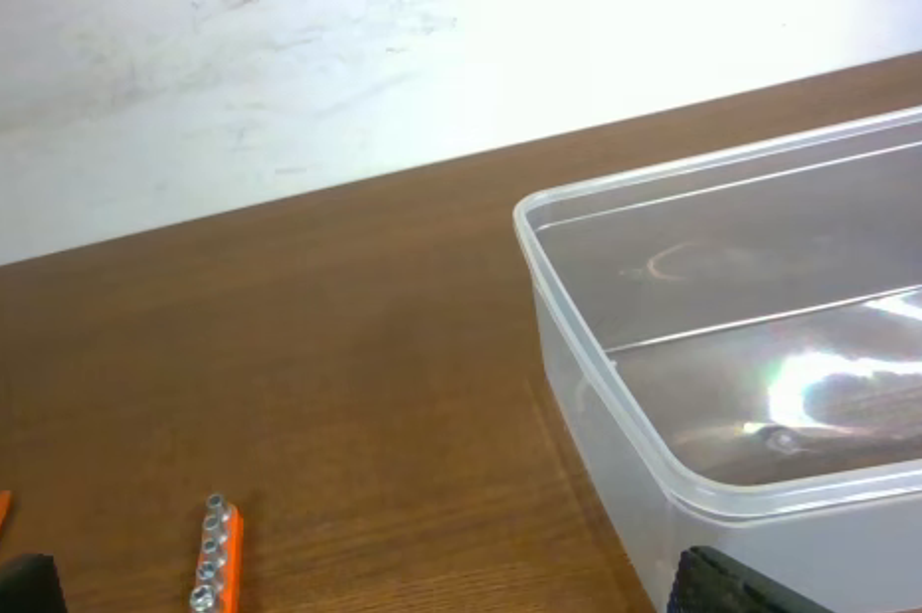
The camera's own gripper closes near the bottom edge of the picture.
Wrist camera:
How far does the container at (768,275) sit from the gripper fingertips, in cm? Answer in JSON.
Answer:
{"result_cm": 31.5}
